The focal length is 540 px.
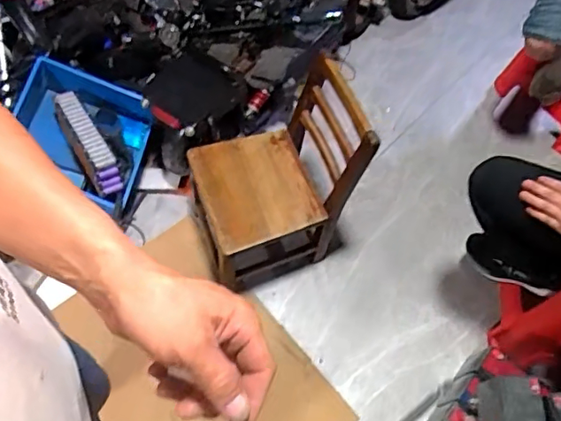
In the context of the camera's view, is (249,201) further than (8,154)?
Yes

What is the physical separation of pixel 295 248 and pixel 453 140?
0.639 metres

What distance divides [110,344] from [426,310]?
0.843 metres

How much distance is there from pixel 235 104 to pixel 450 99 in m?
0.781

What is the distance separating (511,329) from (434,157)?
55.6 cm

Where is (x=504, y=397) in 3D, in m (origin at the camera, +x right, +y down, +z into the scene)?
(0.442, 0.369, 1.058)

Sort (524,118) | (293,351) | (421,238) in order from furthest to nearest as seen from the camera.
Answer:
1. (524,118)
2. (421,238)
3. (293,351)

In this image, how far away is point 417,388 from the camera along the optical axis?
1355mm

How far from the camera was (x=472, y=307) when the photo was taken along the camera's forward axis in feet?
4.812

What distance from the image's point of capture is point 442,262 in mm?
1543

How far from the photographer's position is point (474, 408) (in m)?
1.194

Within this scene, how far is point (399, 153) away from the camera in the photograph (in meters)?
1.646

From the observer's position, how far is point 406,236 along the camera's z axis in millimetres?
1585

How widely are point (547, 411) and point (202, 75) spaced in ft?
3.705

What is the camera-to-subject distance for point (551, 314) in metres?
1.276

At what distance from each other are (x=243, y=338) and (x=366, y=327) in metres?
1.177

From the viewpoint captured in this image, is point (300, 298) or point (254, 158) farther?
point (300, 298)

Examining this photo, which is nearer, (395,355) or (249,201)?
(249,201)

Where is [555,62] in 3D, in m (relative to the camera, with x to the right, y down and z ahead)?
(0.807, -0.435, 1.578)

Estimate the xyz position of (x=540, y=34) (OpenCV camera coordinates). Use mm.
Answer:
(596, -405, 1233)

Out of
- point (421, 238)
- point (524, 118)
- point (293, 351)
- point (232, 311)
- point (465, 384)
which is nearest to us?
point (232, 311)

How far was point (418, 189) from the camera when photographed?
1576 mm

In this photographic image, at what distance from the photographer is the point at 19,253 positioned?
0.388 meters
